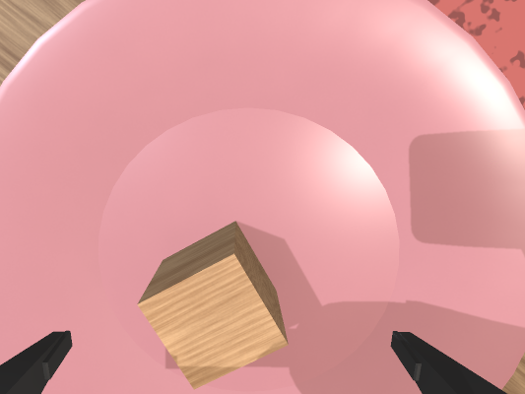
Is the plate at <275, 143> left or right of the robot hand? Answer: right
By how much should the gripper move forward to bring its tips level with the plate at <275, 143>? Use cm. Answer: 4.2 centimetres
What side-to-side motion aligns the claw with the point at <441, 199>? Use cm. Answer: right by 8.4 centimetres
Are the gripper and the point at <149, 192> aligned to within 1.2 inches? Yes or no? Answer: no
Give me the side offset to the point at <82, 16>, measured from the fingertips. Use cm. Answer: left by 5.1 centimetres
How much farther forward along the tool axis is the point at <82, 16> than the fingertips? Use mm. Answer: 31 millimetres
